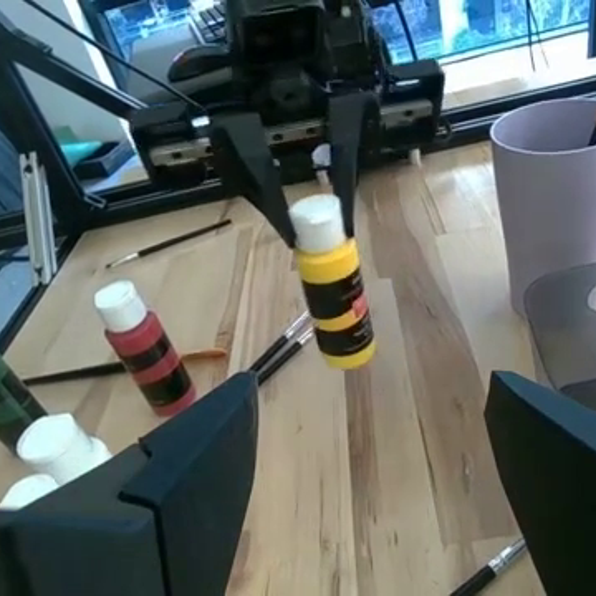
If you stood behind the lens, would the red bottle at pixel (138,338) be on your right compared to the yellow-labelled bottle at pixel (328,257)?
no

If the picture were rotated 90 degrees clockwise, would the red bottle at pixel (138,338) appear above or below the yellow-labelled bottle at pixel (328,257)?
above

